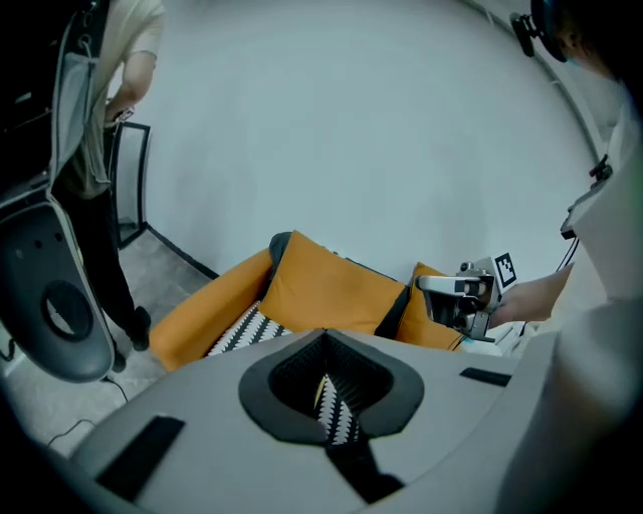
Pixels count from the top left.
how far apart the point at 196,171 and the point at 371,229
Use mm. Best guess: 1102 millimetres.
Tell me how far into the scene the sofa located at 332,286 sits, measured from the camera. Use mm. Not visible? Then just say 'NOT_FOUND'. It's roughly 554 millimetres from the lens.
